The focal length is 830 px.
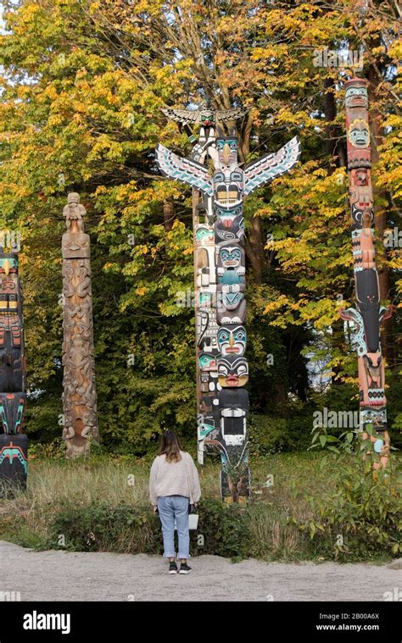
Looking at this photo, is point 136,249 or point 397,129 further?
point 136,249

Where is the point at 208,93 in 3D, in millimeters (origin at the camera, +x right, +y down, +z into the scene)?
(173, -5475, 19969)

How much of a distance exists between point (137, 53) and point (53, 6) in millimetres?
2748

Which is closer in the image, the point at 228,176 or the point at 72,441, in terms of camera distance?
the point at 228,176

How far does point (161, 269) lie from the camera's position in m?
20.6

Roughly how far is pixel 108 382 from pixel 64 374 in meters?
4.13

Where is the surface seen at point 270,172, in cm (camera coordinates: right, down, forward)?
(95, -206, 1148)

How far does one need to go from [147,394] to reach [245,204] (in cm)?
523

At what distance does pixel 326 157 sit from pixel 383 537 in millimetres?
13112

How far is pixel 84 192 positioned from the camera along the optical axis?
2159 centimetres

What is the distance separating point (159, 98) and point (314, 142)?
460cm

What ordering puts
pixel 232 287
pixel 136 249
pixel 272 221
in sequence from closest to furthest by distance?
pixel 232 287 → pixel 136 249 → pixel 272 221

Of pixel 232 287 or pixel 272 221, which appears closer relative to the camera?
pixel 232 287

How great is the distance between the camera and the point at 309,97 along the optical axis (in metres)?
18.6

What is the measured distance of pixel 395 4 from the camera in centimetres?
1596

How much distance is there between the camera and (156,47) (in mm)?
20344

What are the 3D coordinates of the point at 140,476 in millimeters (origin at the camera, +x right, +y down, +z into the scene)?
(-959, 2454, 13156)

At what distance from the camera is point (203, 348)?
658 inches

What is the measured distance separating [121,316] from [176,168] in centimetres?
1033

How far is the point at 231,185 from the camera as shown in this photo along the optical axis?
11086 mm

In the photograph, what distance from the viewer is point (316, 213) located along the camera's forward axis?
17766mm

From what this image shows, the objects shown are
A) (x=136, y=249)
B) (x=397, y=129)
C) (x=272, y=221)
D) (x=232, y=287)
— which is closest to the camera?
(x=232, y=287)

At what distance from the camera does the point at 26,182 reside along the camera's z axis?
19.5 meters
